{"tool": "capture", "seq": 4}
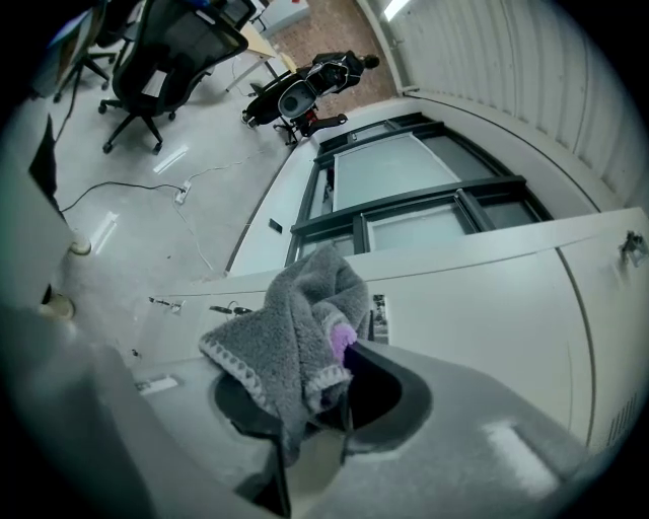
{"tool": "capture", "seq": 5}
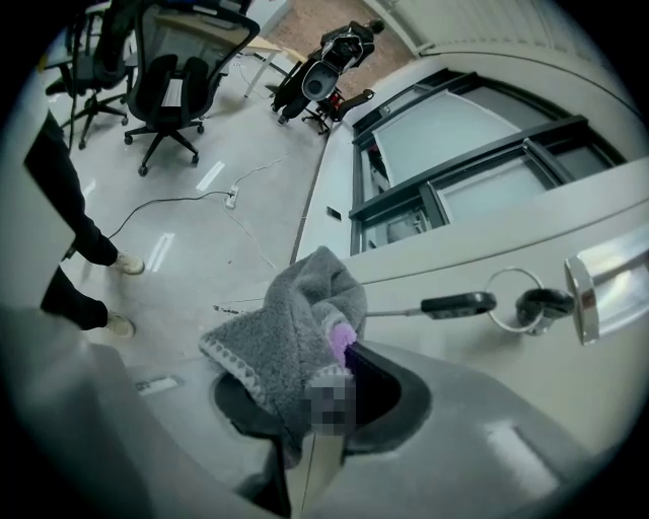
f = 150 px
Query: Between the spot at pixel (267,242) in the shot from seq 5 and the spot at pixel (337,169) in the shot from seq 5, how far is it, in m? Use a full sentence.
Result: A string stretched from the spot at pixel (337,169) in the shot from seq 5 to the spot at pixel (267,242) in the shot from seq 5 would measure 1.09 m.
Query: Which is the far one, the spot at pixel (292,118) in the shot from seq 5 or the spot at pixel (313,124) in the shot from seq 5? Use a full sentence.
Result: Out of the spot at pixel (292,118) in the shot from seq 5 and the spot at pixel (313,124) in the shot from seq 5, the one further from the camera is the spot at pixel (313,124) in the shot from seq 5.
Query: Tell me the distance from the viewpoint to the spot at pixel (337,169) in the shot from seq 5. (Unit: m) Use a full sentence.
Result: The camera sees the spot at pixel (337,169) in the shot from seq 5 at a depth of 1.51 m.
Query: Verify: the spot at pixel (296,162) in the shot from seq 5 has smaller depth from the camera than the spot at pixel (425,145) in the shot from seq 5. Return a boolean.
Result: False
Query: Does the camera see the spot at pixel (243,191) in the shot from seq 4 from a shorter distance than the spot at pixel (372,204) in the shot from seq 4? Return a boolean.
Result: False
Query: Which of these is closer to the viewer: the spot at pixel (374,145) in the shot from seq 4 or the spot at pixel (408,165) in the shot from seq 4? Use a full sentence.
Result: Depth-wise, of the spot at pixel (374,145) in the shot from seq 4 and the spot at pixel (408,165) in the shot from seq 4, the nearer is the spot at pixel (408,165) in the shot from seq 4.
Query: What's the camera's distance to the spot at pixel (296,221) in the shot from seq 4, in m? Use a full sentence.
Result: The spot at pixel (296,221) in the shot from seq 4 appears at a camera distance of 1.58 m.
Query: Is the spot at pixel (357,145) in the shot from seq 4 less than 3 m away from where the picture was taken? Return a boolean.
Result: True
